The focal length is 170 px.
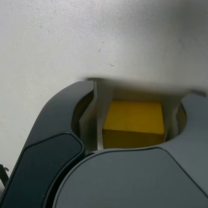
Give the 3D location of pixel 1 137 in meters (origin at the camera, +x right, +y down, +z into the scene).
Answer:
(-0.130, 0.042, 0.204)

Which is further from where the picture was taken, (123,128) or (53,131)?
(123,128)

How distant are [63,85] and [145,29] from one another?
0.076 metres

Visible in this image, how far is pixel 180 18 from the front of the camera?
0.101m

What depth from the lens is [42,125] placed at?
0.262 feet

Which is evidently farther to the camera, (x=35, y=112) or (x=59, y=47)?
(x=35, y=112)

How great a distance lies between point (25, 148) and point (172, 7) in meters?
0.108

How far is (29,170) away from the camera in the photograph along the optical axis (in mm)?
62

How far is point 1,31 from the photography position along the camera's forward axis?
0.128 m

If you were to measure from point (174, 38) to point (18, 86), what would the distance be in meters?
0.134

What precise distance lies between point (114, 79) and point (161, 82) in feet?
0.111

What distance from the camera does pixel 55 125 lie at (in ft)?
0.259

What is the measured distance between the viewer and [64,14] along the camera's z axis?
112 millimetres

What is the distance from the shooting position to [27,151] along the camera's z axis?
6.8 centimetres

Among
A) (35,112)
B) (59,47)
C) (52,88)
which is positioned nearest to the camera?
(59,47)

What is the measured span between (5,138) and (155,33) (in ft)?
0.668

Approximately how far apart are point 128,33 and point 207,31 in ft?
0.148

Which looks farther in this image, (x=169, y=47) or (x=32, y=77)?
(x=32, y=77)

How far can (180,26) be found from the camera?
0.103 m

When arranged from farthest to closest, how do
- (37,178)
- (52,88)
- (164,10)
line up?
(52,88) → (164,10) → (37,178)

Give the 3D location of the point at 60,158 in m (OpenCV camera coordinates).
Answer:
(-0.017, 0.021, 0.065)

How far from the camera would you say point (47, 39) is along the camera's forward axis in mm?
124

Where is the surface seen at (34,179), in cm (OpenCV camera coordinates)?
(-2.5, 2.7, 5.9)
